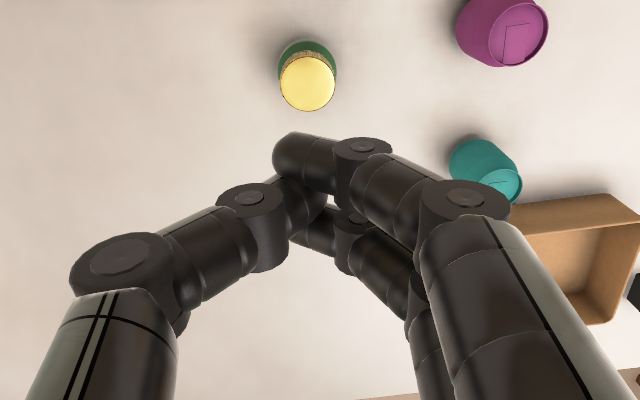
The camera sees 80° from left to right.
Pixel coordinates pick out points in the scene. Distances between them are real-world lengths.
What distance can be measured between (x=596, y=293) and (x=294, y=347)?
1.108ft

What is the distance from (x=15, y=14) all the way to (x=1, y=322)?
337 millimetres

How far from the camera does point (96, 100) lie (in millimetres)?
304

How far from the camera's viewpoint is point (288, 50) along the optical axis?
0.894 feet

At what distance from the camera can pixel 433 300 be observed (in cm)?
6.5

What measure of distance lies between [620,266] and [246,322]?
0.39 metres

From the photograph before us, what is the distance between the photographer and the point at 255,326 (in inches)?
17.49

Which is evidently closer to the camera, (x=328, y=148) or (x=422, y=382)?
(x=422, y=382)

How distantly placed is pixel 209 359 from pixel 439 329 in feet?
1.55

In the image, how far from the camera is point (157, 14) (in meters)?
0.27

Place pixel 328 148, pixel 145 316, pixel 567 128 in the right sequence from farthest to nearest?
pixel 567 128, pixel 328 148, pixel 145 316

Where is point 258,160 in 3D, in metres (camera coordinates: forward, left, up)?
(0.336, 0.054, 0.035)

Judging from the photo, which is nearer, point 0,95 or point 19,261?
point 0,95

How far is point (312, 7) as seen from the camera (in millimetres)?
276

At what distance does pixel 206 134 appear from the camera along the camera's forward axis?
1.057 ft

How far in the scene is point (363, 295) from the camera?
1.397 ft

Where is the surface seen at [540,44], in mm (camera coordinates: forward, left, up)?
(240, -138, 97)

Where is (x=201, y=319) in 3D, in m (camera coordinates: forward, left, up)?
(0.435, 0.134, -0.135)

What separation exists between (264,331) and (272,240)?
38.0cm

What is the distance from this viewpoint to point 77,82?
29.6 centimetres

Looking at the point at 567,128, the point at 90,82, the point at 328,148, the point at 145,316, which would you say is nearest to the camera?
the point at 145,316

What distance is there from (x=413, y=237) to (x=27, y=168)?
371mm

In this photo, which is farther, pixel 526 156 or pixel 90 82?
pixel 526 156
